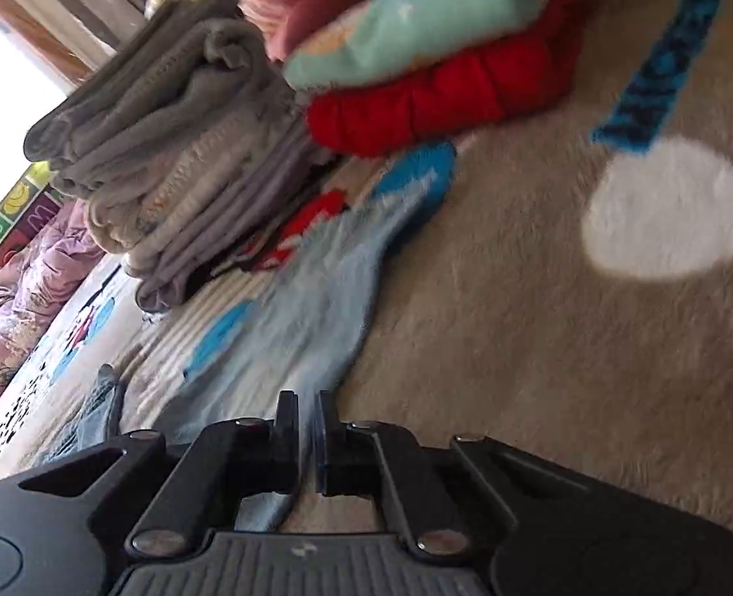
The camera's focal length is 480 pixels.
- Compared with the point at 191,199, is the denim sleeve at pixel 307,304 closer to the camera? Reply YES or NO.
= YES
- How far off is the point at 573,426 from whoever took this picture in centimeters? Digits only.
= 11.2
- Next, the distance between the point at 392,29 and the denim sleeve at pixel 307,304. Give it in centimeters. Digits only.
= 15.7
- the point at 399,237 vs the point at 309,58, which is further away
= point at 309,58
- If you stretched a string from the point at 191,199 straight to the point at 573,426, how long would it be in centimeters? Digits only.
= 36.3
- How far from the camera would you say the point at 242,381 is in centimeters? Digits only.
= 22.6
